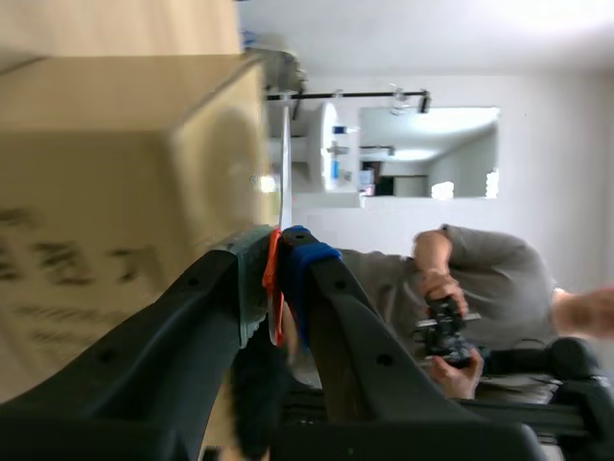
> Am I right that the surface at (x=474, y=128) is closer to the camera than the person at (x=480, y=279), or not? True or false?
False
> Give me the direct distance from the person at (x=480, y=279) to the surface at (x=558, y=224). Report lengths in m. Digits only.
1.75
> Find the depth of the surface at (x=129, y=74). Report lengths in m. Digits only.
0.15
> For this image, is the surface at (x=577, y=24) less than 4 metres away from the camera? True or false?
True
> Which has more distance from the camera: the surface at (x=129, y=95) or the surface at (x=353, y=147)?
surface at (x=353, y=147)
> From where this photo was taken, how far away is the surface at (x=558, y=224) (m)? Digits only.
2.33
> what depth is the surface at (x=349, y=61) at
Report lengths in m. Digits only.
2.20
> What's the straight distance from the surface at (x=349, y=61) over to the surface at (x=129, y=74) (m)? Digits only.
2.26
